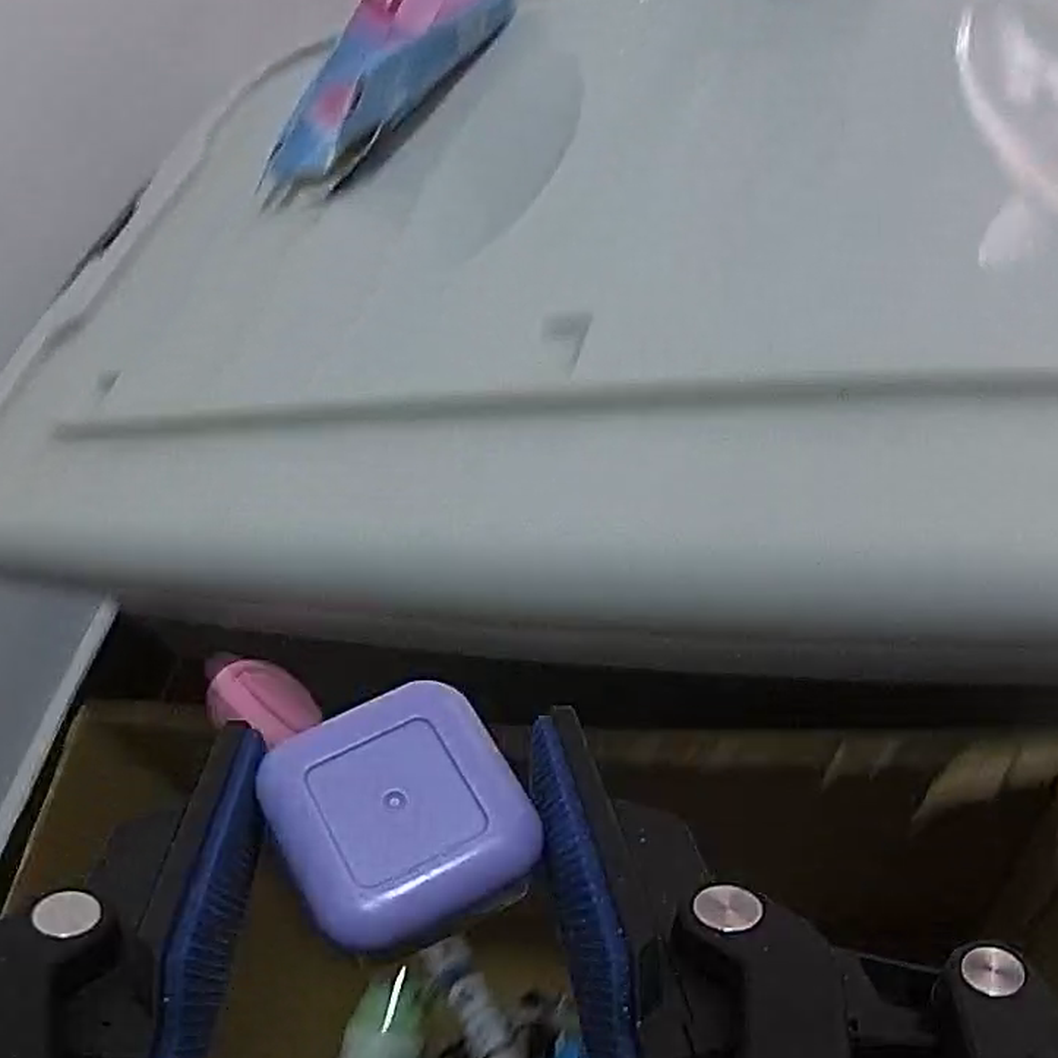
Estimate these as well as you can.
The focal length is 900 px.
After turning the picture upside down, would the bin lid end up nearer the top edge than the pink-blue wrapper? yes
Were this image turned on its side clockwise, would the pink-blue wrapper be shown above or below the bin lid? above
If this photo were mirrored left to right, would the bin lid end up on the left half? yes
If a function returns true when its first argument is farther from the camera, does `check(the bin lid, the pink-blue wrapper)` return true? no
